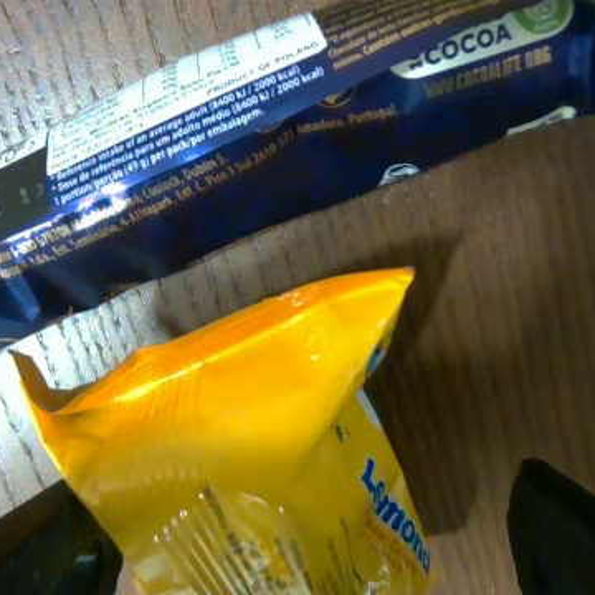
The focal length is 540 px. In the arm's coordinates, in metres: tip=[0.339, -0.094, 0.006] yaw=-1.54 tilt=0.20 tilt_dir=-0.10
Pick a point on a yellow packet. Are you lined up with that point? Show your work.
Yellow packet: at (220, 448)
Where the gripper would land: (308, 488)
Error right in the image ≈ -0.012 m
Error up in the image ≈ 0.018 m
Image right, in the arm's axes = (cos(yaw), sin(yaw)) = (cos(-1.54), sin(-1.54)) = (0.031, -1.000)
Image up, in the arm's axes = (-sin(yaw), cos(yaw)) = (1.000, 0.031)
Move = error right · image right + error up · image up = -0.012 · (0.031, -1.000) + 0.018 · (1.000, 0.031) = (0.018, 0.013) m
Target = tip + move = (0.339, -0.094) + (0.018, 0.013) = (0.357, -0.081) m
Length of the move = √(0.018² + 0.013²) = 0.022 m
Lined up (within 0.02 m)? 0.022 ≥ 0.02, so no
